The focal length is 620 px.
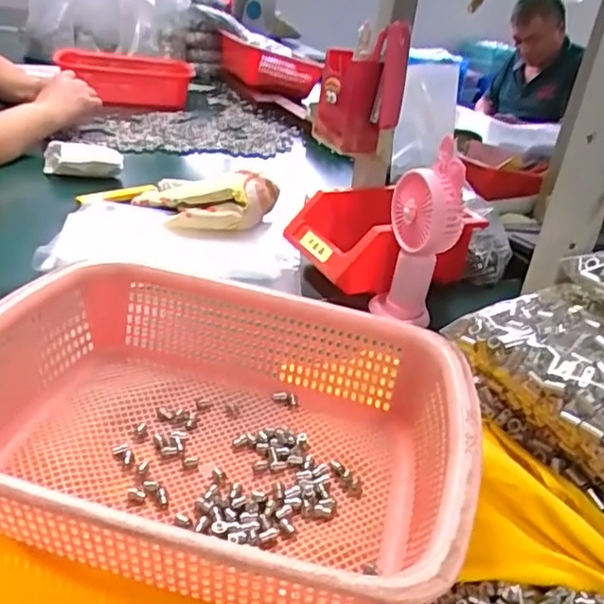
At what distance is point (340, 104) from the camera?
67.5 cm

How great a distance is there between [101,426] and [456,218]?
33.2cm

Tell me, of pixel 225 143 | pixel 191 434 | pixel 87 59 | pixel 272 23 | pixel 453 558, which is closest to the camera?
pixel 453 558

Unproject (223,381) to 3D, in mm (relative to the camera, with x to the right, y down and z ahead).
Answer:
(-58, 59, 461)

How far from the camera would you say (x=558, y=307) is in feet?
1.446

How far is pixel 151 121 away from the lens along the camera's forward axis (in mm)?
1155

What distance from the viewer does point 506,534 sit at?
37.2 cm

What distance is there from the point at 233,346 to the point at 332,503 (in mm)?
143

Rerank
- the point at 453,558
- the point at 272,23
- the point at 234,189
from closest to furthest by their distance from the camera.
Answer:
the point at 453,558 → the point at 234,189 → the point at 272,23

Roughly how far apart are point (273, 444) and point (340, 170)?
2.831ft

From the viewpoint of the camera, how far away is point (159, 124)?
3.726 ft

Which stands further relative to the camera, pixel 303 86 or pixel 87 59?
pixel 303 86

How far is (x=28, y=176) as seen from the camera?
2.938ft

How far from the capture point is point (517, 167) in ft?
2.939

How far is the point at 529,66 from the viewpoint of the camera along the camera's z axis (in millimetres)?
2334

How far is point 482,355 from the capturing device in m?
0.435

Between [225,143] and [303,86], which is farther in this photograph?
[303,86]

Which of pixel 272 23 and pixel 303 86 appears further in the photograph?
pixel 272 23

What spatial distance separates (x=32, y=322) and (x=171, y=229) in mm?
309

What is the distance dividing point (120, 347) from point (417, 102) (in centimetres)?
57.9

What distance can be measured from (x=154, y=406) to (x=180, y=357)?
0.051 metres

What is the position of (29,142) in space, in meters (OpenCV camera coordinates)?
(-0.412, -0.242, 0.935)

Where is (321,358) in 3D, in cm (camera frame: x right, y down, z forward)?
(1.4, 4.1, 44.9)
